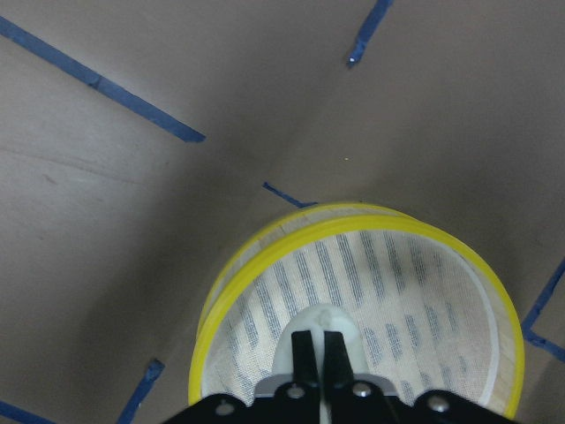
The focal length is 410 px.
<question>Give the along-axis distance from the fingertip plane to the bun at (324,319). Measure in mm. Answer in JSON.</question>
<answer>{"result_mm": 9}</answer>
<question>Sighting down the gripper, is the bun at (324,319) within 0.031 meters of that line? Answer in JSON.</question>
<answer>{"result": true}</answer>
